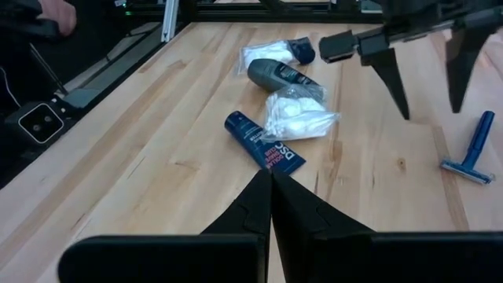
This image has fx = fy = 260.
To bring the tool in line with the white packet at (299, 119), nudge it right.
Distance from the fingertips to the dark blue tube at (273, 156): 0.174 m.
Only counting the approach direction, the white packet at (299, 119) is forward of the fingertip plane by 0.186 m.
